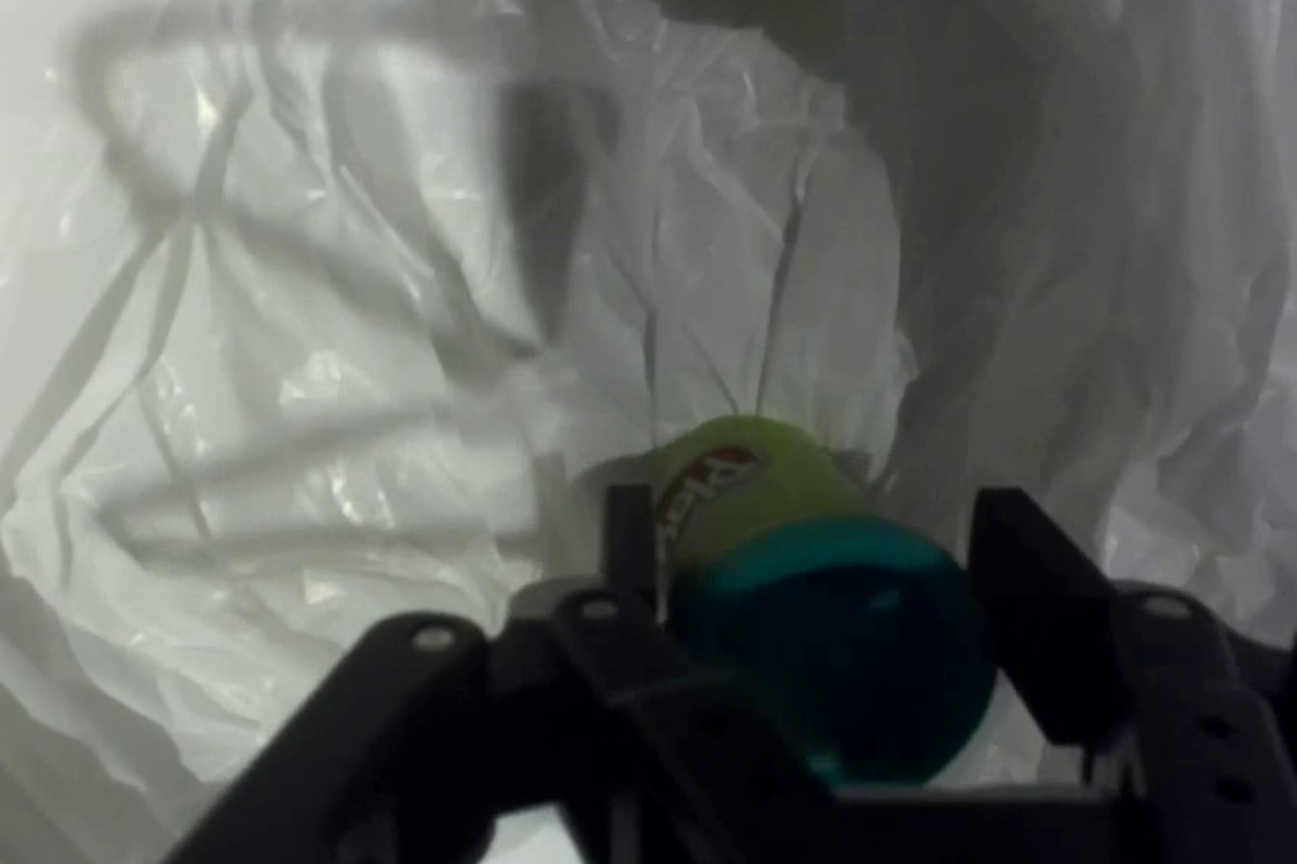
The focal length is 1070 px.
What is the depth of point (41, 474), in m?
0.183
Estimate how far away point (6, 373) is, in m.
0.177
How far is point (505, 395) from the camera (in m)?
0.192
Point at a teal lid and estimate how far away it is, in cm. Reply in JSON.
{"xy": [829, 611], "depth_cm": 13.9}
